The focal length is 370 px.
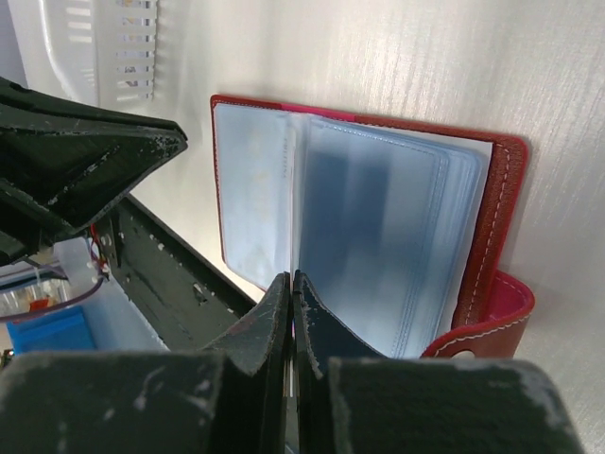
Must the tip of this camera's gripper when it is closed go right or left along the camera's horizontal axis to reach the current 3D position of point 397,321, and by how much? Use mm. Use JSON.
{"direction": "right", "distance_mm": 39}

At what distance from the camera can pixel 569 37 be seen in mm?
89

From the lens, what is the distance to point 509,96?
0.332ft

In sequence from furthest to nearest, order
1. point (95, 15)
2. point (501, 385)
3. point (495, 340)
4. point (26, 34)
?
point (26, 34)
point (95, 15)
point (495, 340)
point (501, 385)

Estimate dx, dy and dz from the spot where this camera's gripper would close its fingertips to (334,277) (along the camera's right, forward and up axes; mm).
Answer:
(17, 6, 0)

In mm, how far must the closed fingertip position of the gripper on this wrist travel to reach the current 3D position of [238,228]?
65

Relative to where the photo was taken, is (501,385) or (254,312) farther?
(254,312)

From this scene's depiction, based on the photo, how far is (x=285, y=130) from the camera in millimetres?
158

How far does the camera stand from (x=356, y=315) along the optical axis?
152 millimetres

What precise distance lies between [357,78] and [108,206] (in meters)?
0.157

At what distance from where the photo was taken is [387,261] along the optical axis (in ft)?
0.439

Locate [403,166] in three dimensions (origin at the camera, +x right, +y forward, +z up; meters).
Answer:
(0.033, 0.121, 0.021)

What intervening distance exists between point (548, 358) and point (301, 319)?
0.079 meters

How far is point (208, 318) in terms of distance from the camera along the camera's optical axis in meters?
0.286

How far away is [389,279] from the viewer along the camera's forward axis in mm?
135

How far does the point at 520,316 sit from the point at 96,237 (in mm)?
474

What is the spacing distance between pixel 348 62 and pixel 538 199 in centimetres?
8.0

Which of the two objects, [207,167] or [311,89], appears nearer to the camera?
[311,89]

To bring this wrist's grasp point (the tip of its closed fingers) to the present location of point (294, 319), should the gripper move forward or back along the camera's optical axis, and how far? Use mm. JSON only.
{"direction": "back", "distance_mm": 51}

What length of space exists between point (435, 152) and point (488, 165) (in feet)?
0.052

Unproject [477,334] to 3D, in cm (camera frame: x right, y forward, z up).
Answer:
(4.4, 9.2, -2.6)

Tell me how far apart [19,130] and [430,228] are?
18.1 centimetres

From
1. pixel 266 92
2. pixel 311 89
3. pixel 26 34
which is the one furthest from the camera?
pixel 26 34

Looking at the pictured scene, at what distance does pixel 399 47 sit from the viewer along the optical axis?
120mm

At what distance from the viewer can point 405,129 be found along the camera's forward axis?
12.4 centimetres

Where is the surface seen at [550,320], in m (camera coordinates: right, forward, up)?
(0.074, 0.109, -0.027)

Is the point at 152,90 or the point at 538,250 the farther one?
the point at 152,90
